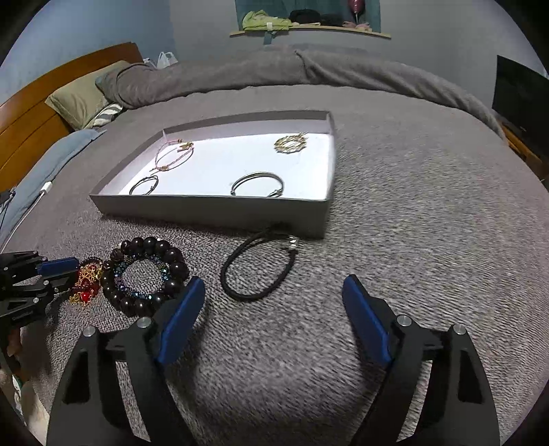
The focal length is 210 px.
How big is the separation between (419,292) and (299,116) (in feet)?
0.841

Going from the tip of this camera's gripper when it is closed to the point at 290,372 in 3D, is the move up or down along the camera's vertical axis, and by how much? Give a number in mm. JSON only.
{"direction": "down", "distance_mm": 38}

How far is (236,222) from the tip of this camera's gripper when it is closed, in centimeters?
5.6

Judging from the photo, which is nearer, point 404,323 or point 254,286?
point 404,323

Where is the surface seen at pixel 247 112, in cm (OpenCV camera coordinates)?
(-5.1, -23.7, 39.7)

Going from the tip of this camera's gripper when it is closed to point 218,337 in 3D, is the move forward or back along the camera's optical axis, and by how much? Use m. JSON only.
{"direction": "back", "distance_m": 0.022}

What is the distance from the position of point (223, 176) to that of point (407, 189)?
19.8 cm

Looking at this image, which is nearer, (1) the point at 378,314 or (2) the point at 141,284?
(1) the point at 378,314

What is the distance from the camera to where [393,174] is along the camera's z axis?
19.7 cm

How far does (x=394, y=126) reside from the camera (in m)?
0.293

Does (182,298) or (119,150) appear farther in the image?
(119,150)

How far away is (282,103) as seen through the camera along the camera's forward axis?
420 mm

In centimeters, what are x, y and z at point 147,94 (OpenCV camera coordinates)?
(-57.9, -60.6, 71.6)

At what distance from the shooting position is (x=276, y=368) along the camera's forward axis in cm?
9.0

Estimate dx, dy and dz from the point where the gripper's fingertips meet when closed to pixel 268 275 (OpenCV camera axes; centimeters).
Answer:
(-0.3, -0.4, 0.5)

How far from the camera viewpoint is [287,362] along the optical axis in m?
0.092

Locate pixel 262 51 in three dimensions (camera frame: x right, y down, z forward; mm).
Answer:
(-50, -921, 843)

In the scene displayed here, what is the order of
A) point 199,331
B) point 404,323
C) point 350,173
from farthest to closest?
point 350,173
point 199,331
point 404,323

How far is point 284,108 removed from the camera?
0.386 meters

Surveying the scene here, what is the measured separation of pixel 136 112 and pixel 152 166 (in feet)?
2.311

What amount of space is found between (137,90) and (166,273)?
1084mm

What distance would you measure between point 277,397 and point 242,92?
0.689 meters

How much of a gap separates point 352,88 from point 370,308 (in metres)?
0.650

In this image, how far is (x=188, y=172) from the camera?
25.2 centimetres

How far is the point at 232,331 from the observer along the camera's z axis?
0.357 ft

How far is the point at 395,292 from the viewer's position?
0.109 meters

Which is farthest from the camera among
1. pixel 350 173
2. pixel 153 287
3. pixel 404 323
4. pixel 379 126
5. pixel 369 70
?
pixel 369 70
